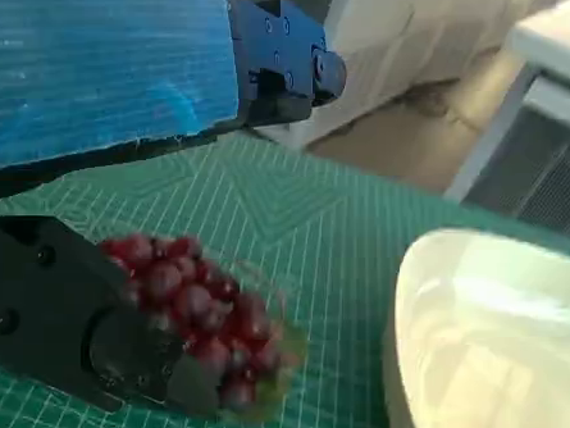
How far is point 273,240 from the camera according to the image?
0.378 meters

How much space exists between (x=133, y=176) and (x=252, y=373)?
203 millimetres

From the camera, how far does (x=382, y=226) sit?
442mm

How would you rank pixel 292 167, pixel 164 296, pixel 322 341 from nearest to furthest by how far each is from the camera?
pixel 164 296 < pixel 322 341 < pixel 292 167

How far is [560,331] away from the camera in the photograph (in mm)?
369

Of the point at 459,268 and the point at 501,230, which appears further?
the point at 501,230

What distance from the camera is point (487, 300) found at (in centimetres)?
36.6

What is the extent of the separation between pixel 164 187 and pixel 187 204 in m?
0.025

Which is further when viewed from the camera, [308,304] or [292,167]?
[292,167]

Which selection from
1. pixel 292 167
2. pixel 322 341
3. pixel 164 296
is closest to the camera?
pixel 164 296

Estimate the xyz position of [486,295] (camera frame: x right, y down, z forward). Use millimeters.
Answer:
(142, 58, 365)

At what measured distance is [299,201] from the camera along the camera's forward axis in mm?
431

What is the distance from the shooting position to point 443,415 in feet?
0.965

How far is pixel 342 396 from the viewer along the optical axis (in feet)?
0.937

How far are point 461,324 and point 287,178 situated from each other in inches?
7.46

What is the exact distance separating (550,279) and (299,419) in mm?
213

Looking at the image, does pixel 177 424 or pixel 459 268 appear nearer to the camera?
pixel 177 424

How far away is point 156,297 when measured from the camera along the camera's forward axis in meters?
0.229

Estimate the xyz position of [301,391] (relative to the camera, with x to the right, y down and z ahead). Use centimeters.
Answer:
(0.9, 9.9, 27.9)

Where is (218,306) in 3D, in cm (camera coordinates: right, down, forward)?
(-3.2, 4.5, 24.0)

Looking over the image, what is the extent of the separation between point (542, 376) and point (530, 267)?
73mm

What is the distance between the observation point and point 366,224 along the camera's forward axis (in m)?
0.436
